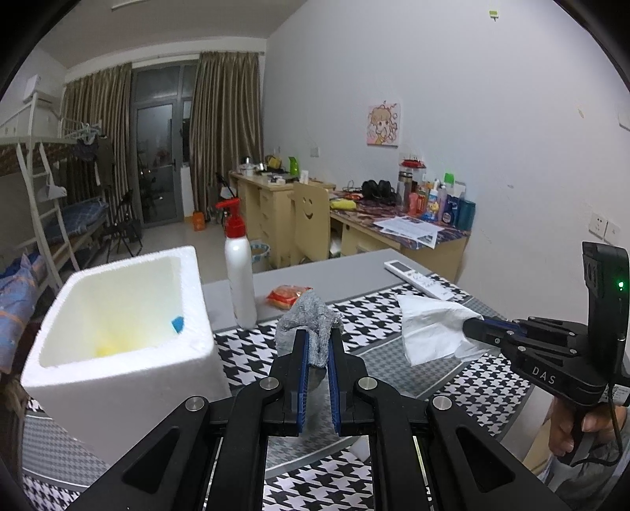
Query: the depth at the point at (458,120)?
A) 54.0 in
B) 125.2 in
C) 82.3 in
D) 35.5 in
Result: D
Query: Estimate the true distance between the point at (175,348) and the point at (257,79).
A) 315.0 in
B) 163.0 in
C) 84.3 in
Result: B
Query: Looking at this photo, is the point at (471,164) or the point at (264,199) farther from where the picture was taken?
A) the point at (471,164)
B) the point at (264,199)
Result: B
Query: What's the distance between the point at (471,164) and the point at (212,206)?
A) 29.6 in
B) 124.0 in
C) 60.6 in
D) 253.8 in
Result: B
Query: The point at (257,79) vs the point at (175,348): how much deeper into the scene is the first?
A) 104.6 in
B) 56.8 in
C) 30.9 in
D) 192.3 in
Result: A
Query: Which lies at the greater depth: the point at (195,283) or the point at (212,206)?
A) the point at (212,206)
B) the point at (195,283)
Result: A
